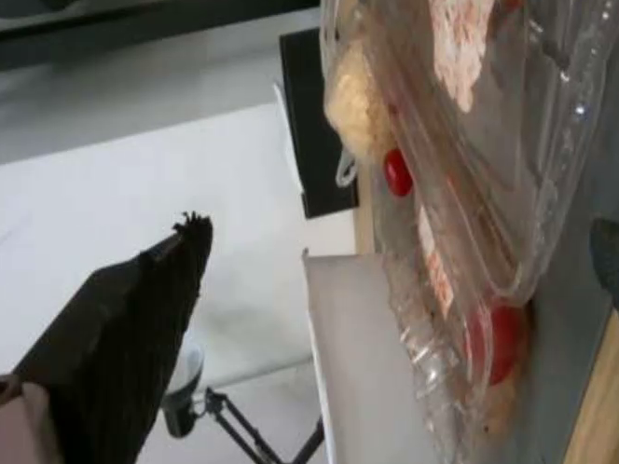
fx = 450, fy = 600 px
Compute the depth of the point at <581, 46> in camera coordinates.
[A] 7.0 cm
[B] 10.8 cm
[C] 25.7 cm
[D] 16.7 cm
B
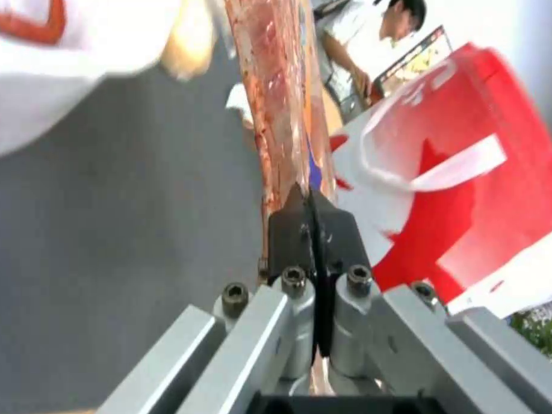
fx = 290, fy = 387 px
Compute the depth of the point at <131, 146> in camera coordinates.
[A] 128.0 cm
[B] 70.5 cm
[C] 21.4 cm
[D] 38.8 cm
C
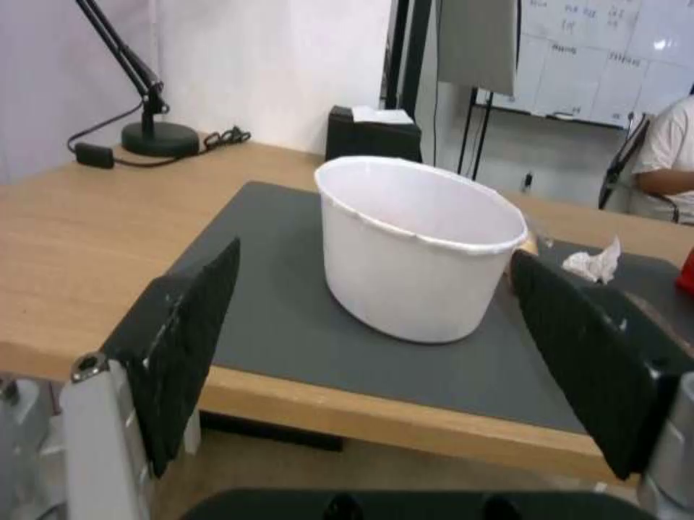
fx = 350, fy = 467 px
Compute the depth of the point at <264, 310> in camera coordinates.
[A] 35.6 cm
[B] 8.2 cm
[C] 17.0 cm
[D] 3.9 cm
A
